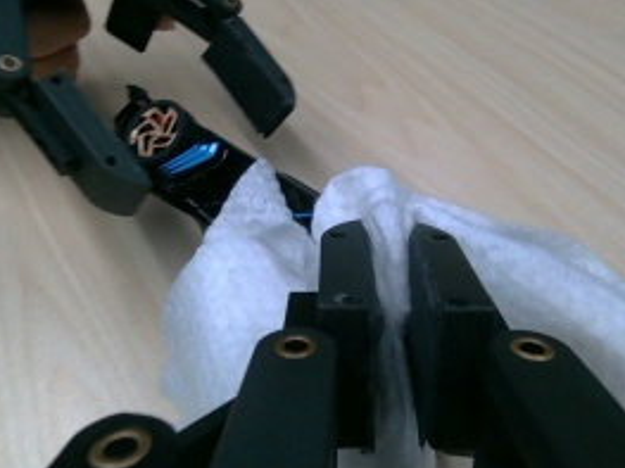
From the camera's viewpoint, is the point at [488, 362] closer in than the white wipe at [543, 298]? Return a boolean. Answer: True
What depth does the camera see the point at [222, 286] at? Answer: About 9.6 cm
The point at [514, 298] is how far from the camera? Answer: About 9.6 cm
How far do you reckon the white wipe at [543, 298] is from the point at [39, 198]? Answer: About 20.9 cm
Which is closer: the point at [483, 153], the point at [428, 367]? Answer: The point at [428, 367]
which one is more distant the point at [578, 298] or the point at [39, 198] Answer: The point at [39, 198]
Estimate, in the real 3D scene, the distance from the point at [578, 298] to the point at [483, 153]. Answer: About 15.6 cm
